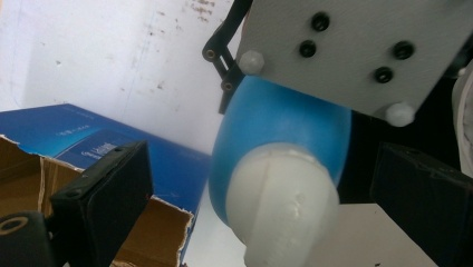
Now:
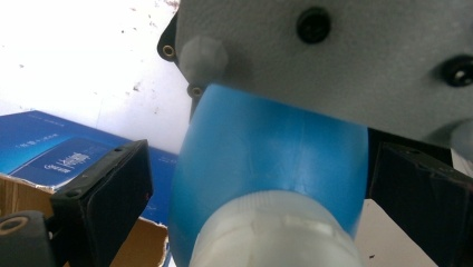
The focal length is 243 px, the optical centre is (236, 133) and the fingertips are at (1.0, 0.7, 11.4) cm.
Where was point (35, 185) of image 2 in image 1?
[74, 168]
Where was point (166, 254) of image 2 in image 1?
[187, 237]
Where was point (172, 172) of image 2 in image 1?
[191, 165]
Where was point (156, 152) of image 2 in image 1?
[176, 148]
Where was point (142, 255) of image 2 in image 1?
[162, 239]
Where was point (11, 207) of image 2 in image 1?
[51, 188]
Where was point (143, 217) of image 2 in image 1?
[168, 202]
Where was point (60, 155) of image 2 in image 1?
[94, 144]
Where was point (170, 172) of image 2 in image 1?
[188, 166]
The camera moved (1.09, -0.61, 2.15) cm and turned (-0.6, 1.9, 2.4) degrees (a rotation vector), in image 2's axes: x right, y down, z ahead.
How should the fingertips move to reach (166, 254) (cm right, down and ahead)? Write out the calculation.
In image 1: (187, 237)
Lens distortion: small
Corrected for the turn = (187, 237) rotated by (0.6, -1.9, -2.4) degrees = (183, 237)
Shift in x = 183 − 166 = 17 px
Pixels from centre = 183 − 236 = -53 px
Depth = (focal length × move right − pixels from centre × move ahead) / shift = (243 × 1.09 − (-53) × 2.15) / 17 = (264.87 − (-113.95)) / 17 = 378.82 / 17 = 22.3 cm
Right of the camera = (x − centre x) × depth / focal length = (166 − 236) × 22.3 / 243 = -6.4 cm
Down from the camera = (y − centre y) × depth / focal length = (254 − 133) × 22.3 / 243 = 11.1 cm
Offset = (right, down, depth) − fingertips = (-6.4, 11.1, 22.3) − (1.0, 0.7, 11.4) = (-7.4, 10.4, 10.9) cm
If I closed now, would that point be between the fingertips? no
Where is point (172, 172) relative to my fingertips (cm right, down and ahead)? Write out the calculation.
In image 1: (191, 165)
Lens distortion: small
Corrected for the turn = (191, 165) rotated by (0.6, -1.9, -2.4) degrees = (184, 165)
Shift in x = 184 − 172 = 12 px
Pixels from centre = 184 − 236 = -52 px
Depth = (focal length × move right − pixels from centre × move ahead) / shift = (243 × 1.09 − (-52) × 2.15) / 12 = (264.87 − (-111.8)) / 12 = 376.67 / 12 = 31.4 cm
Right of the camera = (x − centre x) × depth / focal length = (172 − 236) × 31.4 / 243 = -8.3 cm
Down from the camera = (y − centre y) × depth / focal length = (172 − 133) × 31.4 / 243 = 5.0 cm
Offset = (right, down, depth) − fingertips = (-8.3, 5.0, 31.4) − (1.0, 0.7, 11.4) = (-9.3, 4.3, 20.0) cm
If I closed now, would that point be between the fingertips? no
